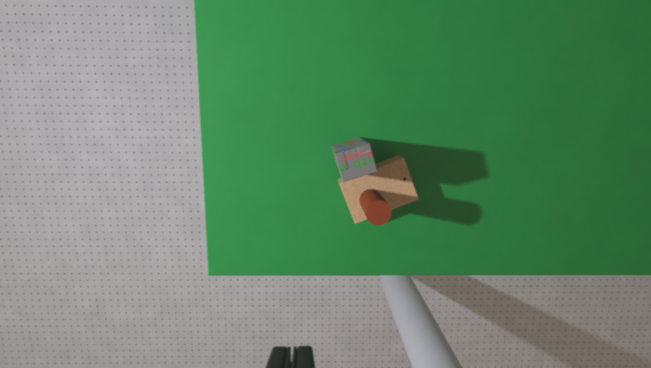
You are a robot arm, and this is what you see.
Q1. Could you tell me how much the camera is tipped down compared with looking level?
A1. 79 degrees

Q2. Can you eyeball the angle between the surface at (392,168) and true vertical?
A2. 90 degrees

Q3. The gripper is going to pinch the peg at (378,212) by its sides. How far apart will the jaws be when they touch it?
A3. 0.026 meters

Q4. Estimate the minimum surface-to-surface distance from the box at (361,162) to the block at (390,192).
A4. 0.011 meters

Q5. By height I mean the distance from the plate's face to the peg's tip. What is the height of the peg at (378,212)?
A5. 0.057 meters

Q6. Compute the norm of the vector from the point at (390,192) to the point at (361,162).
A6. 0.094 meters

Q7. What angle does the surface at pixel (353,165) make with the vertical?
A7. 90 degrees

